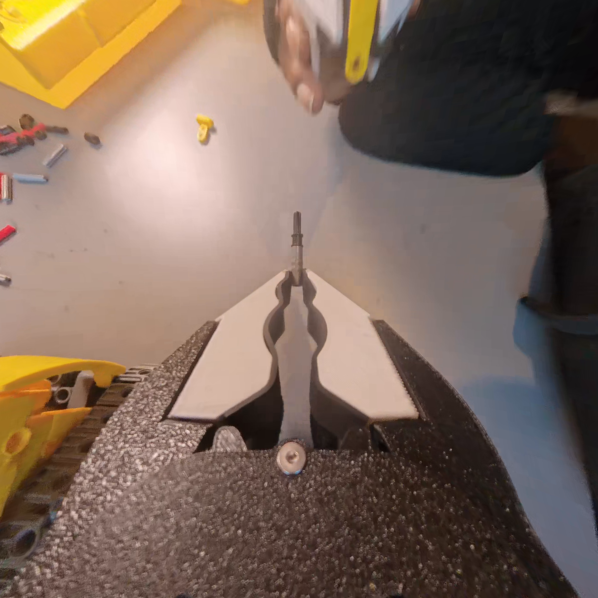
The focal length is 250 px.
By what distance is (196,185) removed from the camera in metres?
0.210

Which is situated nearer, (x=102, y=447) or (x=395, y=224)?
(x=102, y=447)

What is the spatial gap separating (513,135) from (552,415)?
21.8cm

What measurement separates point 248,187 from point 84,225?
130 mm

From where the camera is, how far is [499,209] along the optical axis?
212 mm

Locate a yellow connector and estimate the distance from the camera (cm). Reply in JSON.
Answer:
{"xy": [204, 127], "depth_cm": 22.3}

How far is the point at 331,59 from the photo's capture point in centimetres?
9.0

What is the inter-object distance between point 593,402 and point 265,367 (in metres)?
0.214

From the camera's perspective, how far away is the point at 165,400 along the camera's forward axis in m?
0.067

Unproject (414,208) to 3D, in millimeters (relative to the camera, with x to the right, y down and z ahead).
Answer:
(96, -76, 210)

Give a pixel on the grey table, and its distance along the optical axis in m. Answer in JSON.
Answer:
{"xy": [162, 226], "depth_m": 0.197}

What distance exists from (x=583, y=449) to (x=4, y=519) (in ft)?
0.932

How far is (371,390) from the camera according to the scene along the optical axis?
7.1 centimetres

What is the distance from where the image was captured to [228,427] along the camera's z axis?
0.061 meters

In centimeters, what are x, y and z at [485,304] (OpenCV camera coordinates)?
(13.8, 0.4, 18.6)

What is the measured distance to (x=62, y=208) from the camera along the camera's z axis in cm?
19.8

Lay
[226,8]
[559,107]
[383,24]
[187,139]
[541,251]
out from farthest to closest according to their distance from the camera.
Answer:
[559,107] > [226,8] > [187,139] > [541,251] > [383,24]

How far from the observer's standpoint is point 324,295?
112 mm

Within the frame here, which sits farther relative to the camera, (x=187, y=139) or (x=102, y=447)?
(x=187, y=139)
